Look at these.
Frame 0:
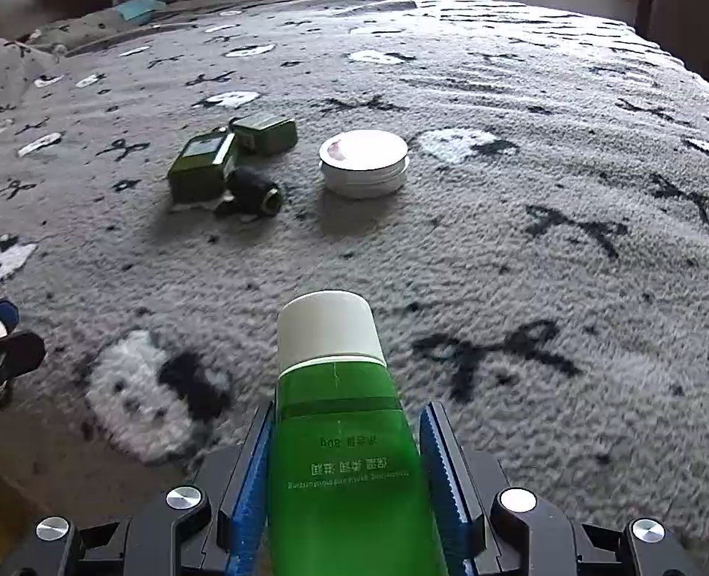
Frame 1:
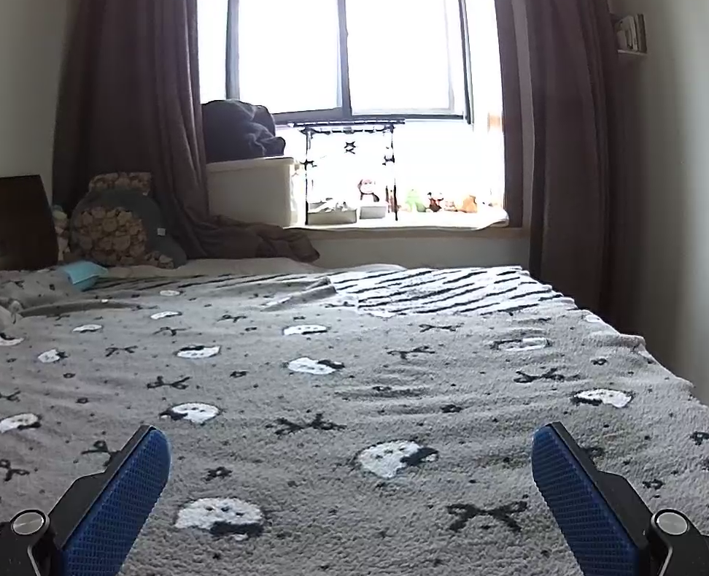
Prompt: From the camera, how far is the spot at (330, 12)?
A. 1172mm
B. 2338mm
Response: B

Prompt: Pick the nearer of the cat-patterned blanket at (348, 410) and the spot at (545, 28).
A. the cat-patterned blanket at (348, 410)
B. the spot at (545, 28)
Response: A

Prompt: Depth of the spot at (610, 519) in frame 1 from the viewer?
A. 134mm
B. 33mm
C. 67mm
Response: C

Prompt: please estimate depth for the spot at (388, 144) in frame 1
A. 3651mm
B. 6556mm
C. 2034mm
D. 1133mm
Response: C

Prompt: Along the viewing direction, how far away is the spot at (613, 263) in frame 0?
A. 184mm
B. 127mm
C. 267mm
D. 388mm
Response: C

